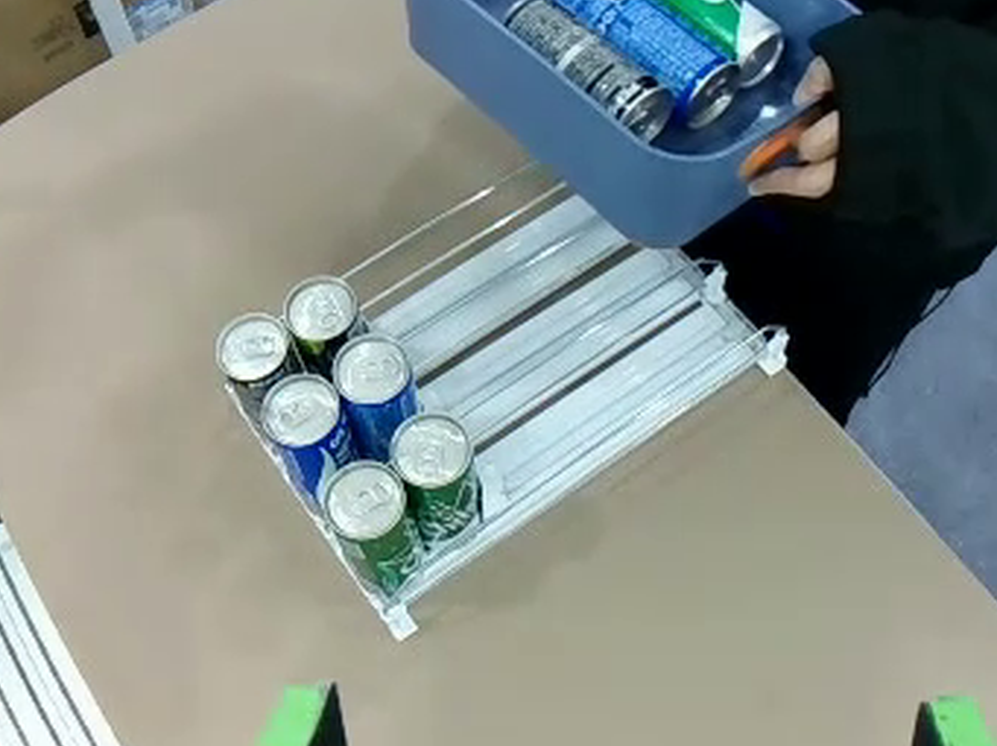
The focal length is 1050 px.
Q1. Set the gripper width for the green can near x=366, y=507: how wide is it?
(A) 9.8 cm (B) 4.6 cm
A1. (B) 4.6 cm

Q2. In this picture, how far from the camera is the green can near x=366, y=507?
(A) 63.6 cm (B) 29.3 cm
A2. (A) 63.6 cm

